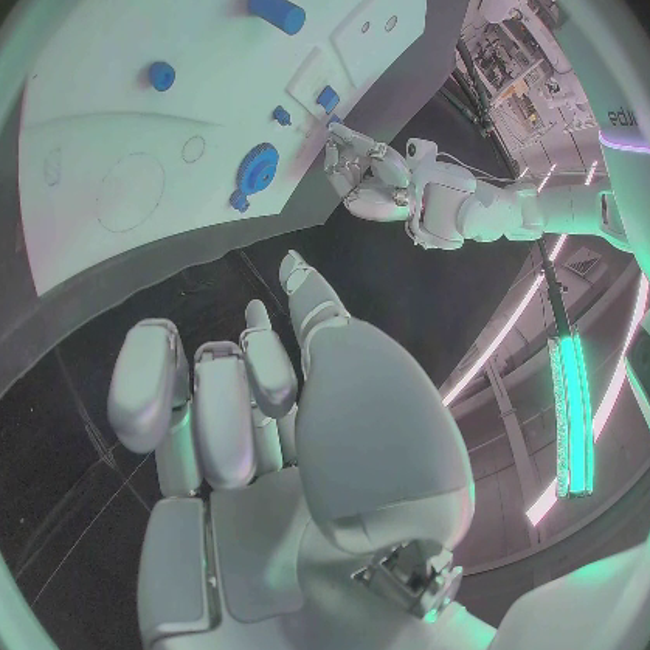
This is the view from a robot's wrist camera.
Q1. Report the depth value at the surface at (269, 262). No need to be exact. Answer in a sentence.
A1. From the viewpoint of this photo, the surface at (269, 262) is 105 cm away.

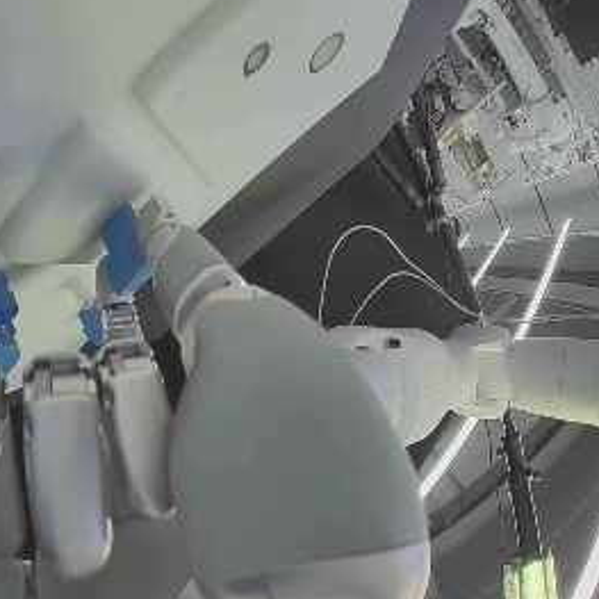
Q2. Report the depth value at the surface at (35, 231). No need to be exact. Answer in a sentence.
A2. From the viewpoint of this photo, the surface at (35, 231) is 8 cm away.

